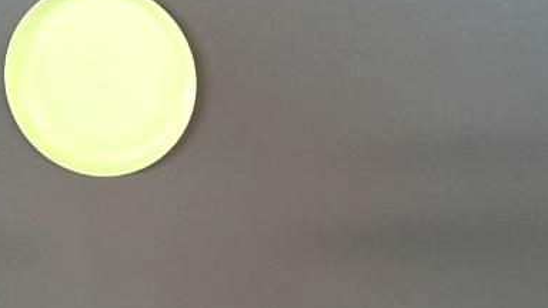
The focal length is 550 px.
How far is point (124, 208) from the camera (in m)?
0.585
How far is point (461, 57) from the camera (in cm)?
52.5
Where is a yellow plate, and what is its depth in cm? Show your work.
Location: (100, 83)
Edge pixels: (31, 9), (170, 149)
Span in the image = sqrt((170 - 31)^2 + (149 - 9)^2) = 197 px
Actual span: about 18.6 cm
Distance = focal length * actual span / span in the image = 550 * 18.6 / 197 = 51.9 cm
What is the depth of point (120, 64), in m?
0.538
